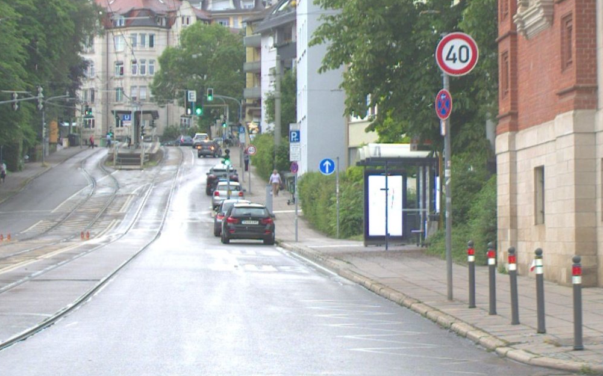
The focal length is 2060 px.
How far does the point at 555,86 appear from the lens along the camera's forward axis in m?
35.5

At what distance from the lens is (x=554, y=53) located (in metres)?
35.5

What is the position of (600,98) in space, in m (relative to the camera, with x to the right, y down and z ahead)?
(4.49, -1.34, 31.14)

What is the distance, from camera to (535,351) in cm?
1930

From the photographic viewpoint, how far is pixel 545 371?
1774cm

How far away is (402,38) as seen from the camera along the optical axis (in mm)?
49104

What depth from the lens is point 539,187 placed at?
37080 mm

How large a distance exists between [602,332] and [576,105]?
11789mm

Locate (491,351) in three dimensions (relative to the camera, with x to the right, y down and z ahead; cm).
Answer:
(186, 159, 2025)

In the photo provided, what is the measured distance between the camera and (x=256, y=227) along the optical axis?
235 feet

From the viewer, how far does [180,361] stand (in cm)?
1740

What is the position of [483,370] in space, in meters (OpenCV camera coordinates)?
(1.55, 1.54, 17.61)

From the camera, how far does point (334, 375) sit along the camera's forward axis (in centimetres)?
1627
